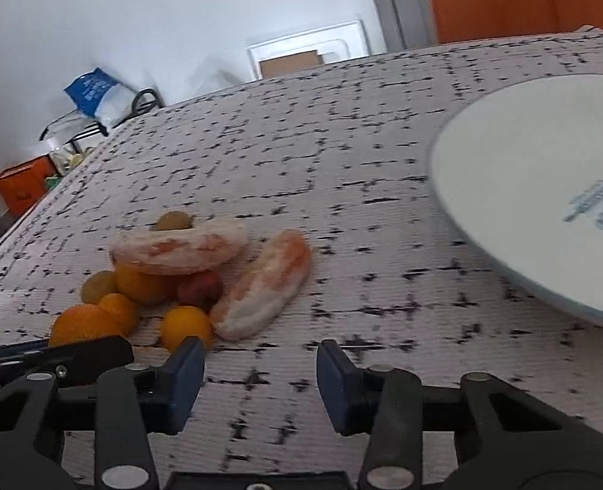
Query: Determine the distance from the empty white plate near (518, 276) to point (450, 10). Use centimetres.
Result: 58.0 cm.
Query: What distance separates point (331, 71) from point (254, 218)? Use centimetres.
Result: 27.1 cm.
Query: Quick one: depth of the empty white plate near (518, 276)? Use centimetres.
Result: 14.0 cm.
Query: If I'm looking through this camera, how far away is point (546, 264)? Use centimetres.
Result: 17.9 cm.
